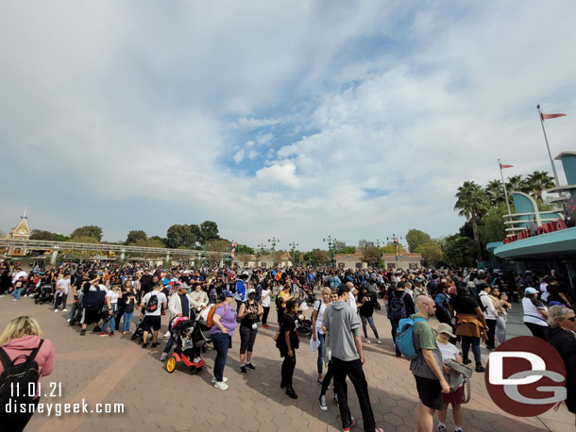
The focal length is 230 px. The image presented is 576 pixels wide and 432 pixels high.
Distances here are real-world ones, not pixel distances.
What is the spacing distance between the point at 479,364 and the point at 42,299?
19.1m

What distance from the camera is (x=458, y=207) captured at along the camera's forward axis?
111 ft

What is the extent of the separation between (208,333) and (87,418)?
105 inches

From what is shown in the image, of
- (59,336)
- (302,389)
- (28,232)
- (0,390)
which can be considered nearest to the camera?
(0,390)

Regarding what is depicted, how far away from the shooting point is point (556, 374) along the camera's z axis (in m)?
2.69

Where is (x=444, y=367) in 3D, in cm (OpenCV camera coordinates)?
(193, 187, 290)

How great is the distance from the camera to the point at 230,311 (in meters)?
4.65

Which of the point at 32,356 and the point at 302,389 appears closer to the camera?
the point at 32,356

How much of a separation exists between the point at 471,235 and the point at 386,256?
66.5 ft

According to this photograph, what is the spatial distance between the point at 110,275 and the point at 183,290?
905cm

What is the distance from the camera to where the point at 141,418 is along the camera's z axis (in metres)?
3.55

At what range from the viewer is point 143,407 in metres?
3.82

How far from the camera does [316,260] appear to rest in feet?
188

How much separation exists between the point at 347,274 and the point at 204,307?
472 inches

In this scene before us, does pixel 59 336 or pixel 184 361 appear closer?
pixel 184 361

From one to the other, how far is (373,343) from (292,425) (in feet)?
14.2

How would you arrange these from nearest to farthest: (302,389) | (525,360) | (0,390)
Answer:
(0,390) → (525,360) → (302,389)

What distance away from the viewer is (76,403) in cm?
396

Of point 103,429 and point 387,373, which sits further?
point 387,373

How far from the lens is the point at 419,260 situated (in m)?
52.5

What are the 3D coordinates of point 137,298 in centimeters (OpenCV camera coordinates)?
(-758, 416, 1180)

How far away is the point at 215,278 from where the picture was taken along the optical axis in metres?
14.2

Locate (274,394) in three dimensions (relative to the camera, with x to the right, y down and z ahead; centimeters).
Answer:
(-25, 322, 422)
